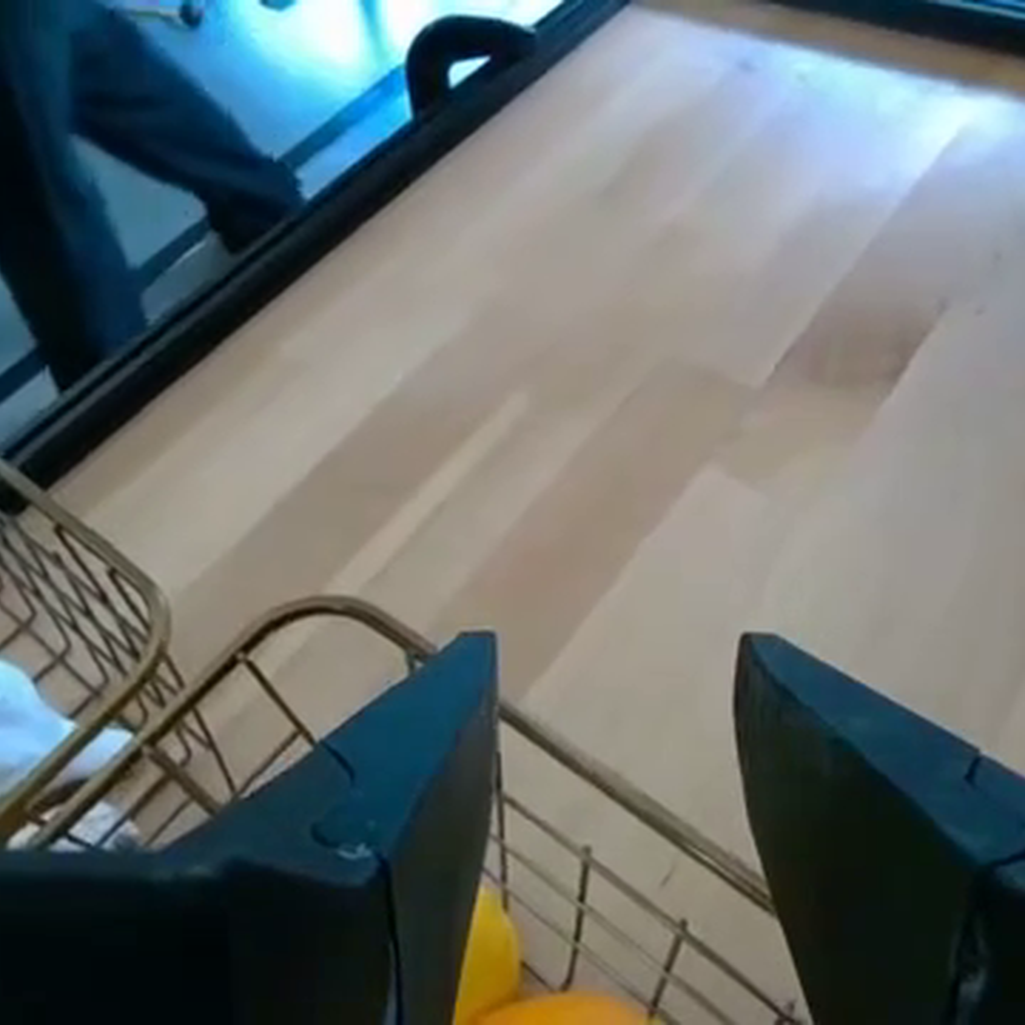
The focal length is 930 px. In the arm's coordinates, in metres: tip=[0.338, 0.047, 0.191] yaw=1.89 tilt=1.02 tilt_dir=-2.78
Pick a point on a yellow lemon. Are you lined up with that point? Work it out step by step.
Yellow lemon: pixel (491, 955)
Where the gripper would land if it went straight down: (603, 1022)
Offset right in the image ~ -0.030 m
Offset up in the image ~ 0.009 m
Image right, in the arm's axes = (cos(yaw), sin(yaw)) = (cos(1.89), sin(1.89)) = (-0.314, 0.949)
Image up, in the arm's axes = (-sin(yaw), cos(yaw)) = (-0.949, -0.314)
Move = offset right * image right + offset up * image up = -0.030 * (-0.314, 0.949) + 0.009 * (-0.949, -0.314) = (0.001, -0.031) m
Goal = tip + move = (0.338, 0.047) + (0.001, -0.031) = (0.339, 0.016) m
Length of the move = sqrt(0.001**2 + (-0.031)**2) = 0.031 m
Lined up (within 0.02 m)? 0.031 >= 0.02, so no
